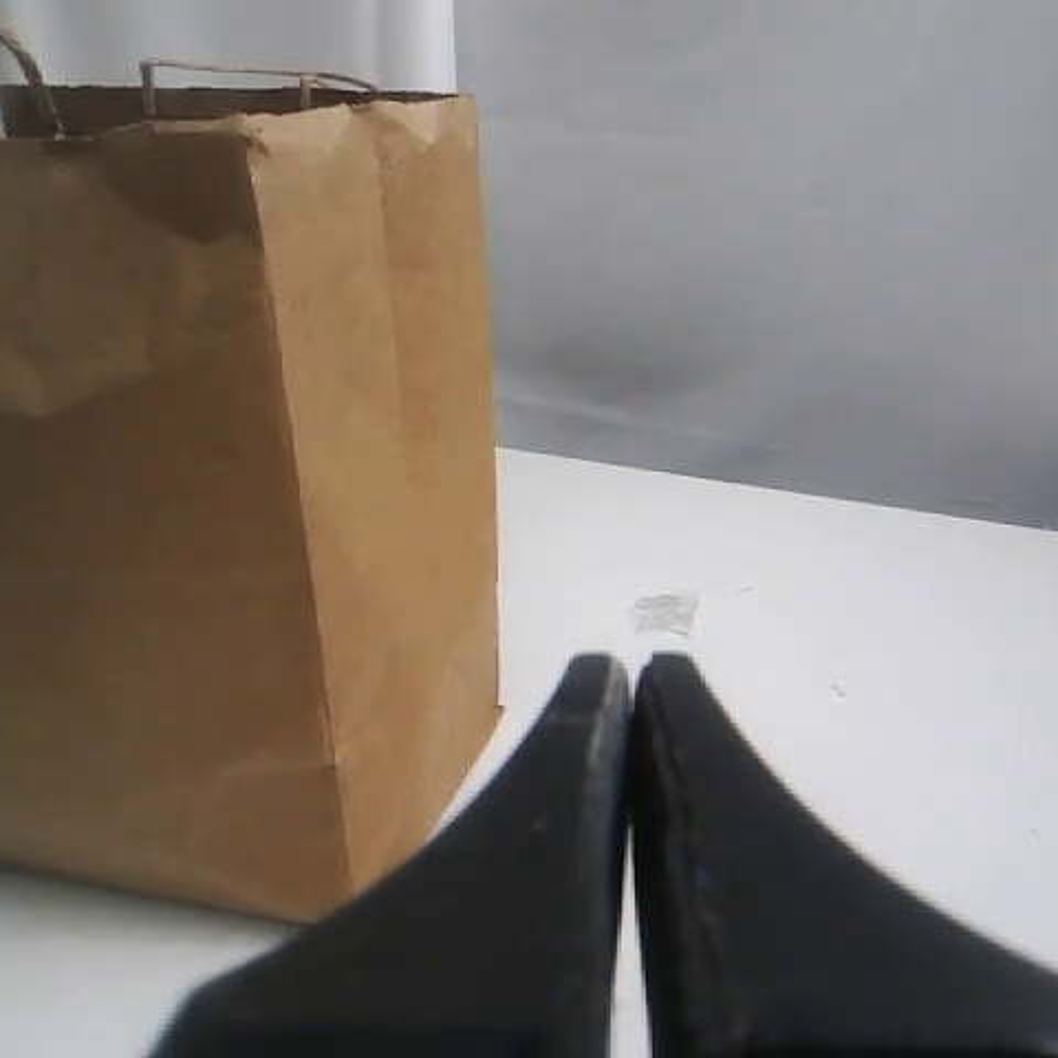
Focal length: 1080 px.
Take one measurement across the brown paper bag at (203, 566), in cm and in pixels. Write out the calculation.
True size ~ 30.2 cm
Endpoints: (203, 91), (203, 900)
Apparent size = 900 - 91 = 809 px
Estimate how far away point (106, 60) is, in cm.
87.3
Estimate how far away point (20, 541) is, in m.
0.33
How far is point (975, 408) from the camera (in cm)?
81.3
